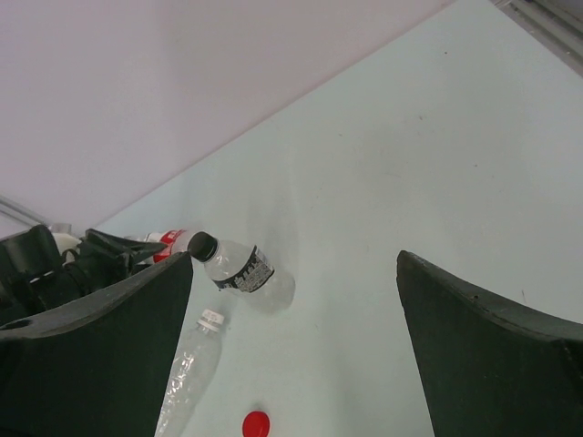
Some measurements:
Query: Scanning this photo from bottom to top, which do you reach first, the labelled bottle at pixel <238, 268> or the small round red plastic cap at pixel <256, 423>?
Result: the small round red plastic cap
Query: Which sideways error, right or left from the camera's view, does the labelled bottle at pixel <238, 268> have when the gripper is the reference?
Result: left
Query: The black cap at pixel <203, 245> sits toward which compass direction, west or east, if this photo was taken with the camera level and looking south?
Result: east
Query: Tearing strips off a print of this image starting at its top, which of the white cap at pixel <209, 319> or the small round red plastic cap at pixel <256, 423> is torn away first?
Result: the white cap
